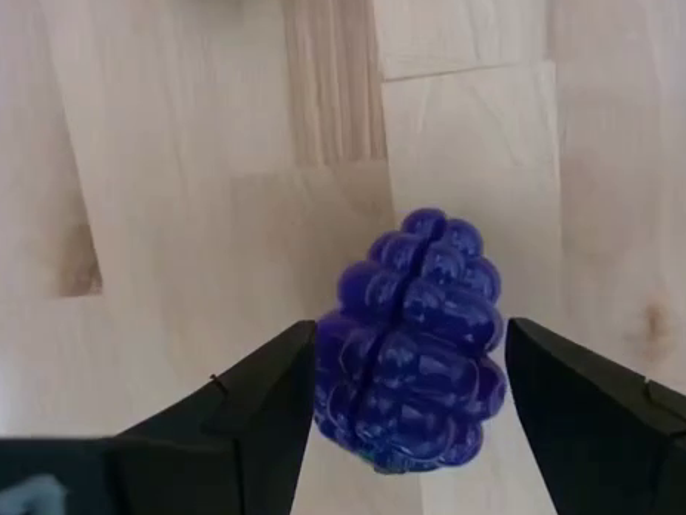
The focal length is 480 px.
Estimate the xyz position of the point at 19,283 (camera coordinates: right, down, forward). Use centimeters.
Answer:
(-10.6, 0.8, 16.1)

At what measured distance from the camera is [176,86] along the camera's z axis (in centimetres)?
14.1

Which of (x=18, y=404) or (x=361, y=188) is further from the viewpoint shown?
(x=18, y=404)

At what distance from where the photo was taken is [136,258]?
15.4 cm

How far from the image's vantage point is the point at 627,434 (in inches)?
2.43

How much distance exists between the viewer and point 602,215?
133 mm

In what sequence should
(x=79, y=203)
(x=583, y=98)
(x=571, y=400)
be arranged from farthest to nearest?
(x=79, y=203) > (x=583, y=98) > (x=571, y=400)

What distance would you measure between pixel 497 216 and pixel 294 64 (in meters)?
0.072

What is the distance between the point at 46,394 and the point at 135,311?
1.86 inches

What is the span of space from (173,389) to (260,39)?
0.114 meters

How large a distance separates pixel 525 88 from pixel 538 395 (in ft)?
0.278

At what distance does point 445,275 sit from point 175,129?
0.092 meters

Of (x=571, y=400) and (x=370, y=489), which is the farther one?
(x=370, y=489)

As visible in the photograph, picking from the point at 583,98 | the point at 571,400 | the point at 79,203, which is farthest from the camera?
the point at 79,203

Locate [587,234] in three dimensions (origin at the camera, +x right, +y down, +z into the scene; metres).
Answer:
(0.071, -0.007, 0.134)

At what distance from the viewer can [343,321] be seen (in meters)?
0.108

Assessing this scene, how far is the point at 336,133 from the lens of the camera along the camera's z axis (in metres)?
0.138

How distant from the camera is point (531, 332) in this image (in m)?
0.094

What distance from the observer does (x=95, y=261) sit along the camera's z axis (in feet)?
0.512

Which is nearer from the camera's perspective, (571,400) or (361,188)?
(571,400)

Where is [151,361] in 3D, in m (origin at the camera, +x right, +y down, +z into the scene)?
(-0.063, 0.034, 0.161)

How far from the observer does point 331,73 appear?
5.30 inches
